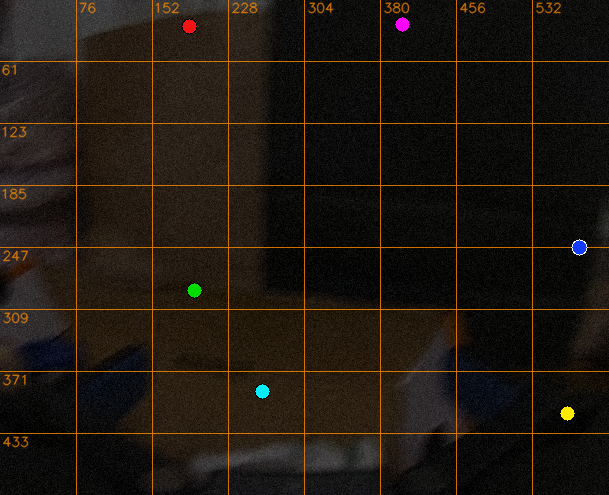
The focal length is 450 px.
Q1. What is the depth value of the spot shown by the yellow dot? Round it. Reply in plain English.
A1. Estimated at 0.08 m.

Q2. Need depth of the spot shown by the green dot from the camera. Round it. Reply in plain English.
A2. The camera is 0.30 m from the spot shown by the green dot.

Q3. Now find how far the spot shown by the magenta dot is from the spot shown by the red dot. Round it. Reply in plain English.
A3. Roughly 0.18 m in a straight line.

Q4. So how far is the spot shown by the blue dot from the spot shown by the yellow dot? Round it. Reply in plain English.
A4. About 0.26 m apart.

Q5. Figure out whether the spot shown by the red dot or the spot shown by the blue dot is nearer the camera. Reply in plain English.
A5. The spot shown by the blue dot is closer to the camera.

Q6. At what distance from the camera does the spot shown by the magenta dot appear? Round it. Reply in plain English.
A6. Roughly 0.26 m from the viewpoint.

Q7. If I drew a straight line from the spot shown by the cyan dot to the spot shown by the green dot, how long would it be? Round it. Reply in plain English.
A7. Best guess: 0.08 m.

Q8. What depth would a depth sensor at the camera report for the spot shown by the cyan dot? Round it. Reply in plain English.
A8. Looks like 0.30 m.

